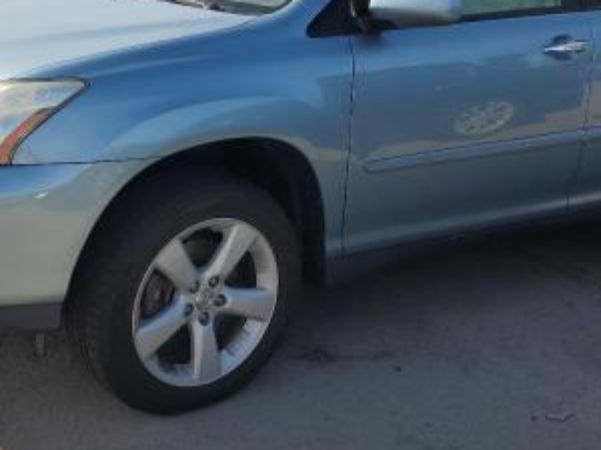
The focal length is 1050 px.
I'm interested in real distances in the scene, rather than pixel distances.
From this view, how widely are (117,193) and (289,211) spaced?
0.78m

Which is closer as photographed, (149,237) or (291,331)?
(149,237)

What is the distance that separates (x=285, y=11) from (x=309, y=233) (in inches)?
30.6

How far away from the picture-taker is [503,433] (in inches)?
139

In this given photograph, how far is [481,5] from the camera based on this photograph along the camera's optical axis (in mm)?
4010

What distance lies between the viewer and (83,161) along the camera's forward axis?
2.97m

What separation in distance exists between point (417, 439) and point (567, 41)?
174cm

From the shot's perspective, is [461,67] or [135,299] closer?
[135,299]

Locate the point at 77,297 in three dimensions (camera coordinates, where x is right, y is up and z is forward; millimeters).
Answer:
(-679, -218, 3189)

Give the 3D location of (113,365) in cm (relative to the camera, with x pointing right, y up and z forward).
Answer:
(-57, -43, 322)

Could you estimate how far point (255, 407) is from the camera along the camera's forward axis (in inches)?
140

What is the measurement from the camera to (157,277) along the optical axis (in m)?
3.32

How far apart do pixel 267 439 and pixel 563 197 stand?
1794 mm

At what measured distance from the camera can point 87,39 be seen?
3.24 m

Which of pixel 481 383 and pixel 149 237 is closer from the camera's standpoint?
pixel 149 237

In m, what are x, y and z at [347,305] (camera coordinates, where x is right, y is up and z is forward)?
(0.20, -0.34, 4.48)

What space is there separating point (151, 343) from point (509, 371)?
1.43 m

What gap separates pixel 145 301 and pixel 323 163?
0.75 metres

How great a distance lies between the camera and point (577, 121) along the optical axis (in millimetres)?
4290

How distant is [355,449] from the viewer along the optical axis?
11.0ft

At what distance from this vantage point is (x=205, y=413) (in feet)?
11.5
